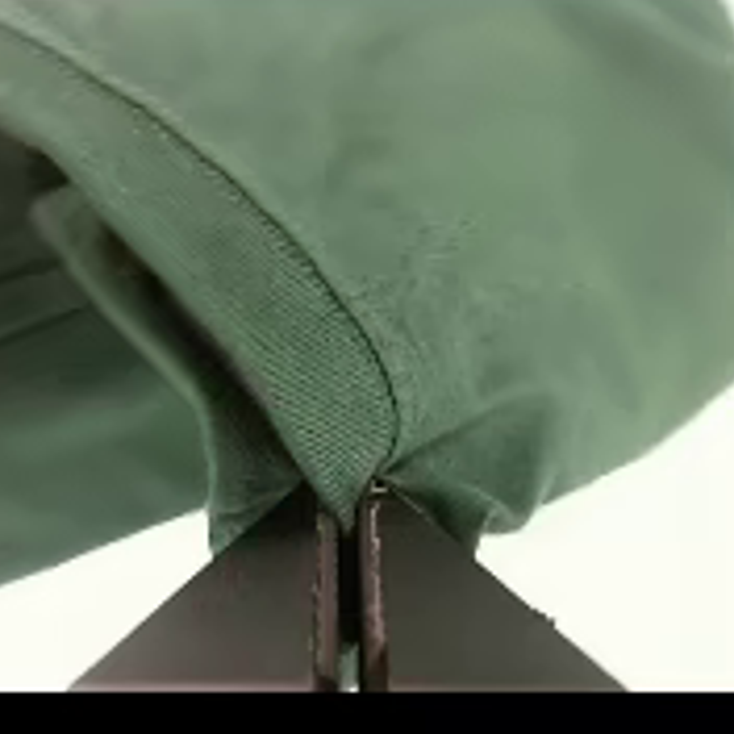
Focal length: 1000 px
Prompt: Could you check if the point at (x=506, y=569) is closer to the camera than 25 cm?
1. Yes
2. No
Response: 2

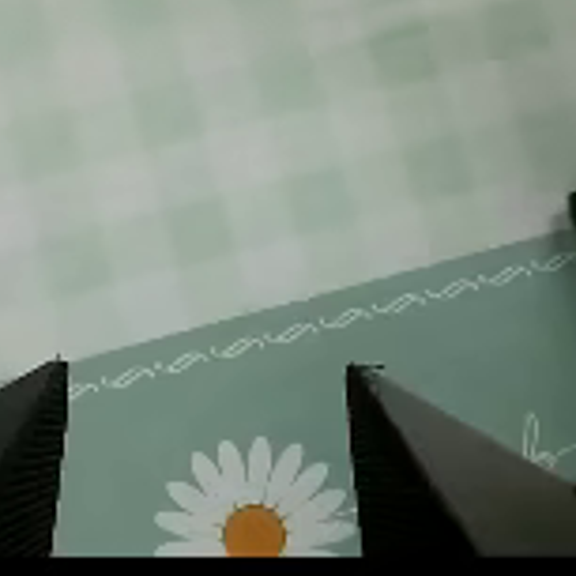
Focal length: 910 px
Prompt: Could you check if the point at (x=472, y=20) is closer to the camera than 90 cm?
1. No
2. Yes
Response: 2

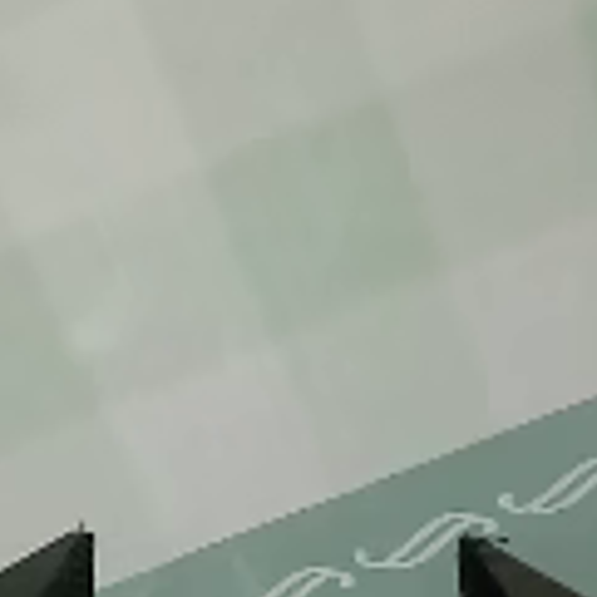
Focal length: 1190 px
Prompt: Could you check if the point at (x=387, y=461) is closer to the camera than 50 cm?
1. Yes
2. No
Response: 1

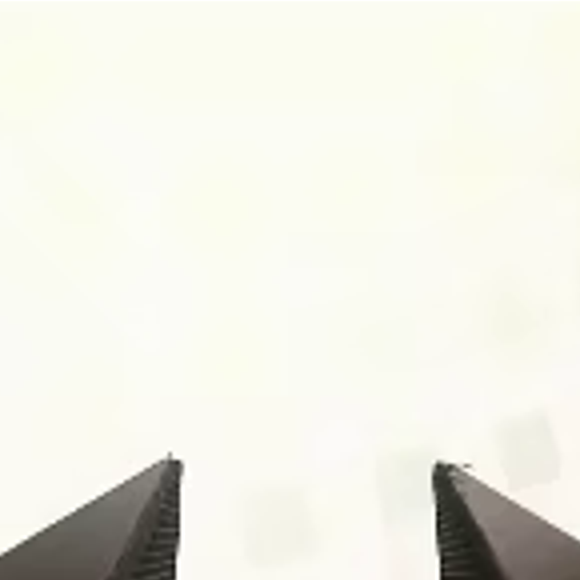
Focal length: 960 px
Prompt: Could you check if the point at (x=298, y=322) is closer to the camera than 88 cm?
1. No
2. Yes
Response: 2

